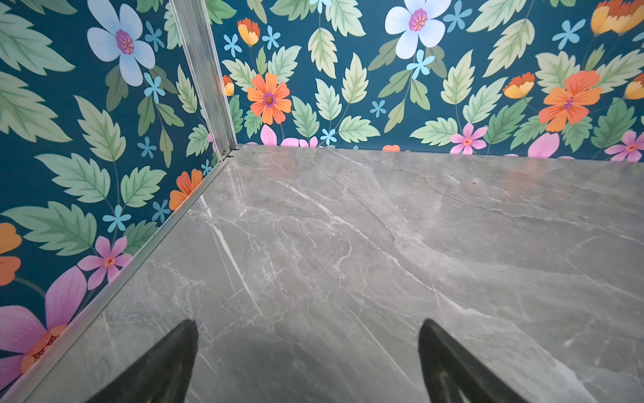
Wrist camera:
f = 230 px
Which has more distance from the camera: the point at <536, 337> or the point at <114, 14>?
The point at <114, 14>.
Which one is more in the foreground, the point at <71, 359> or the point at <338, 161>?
The point at <71, 359>.
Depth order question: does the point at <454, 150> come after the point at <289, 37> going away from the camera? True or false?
True.
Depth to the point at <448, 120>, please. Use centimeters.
About 41.0 cm.
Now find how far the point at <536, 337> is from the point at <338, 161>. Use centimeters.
About 31.4 cm.
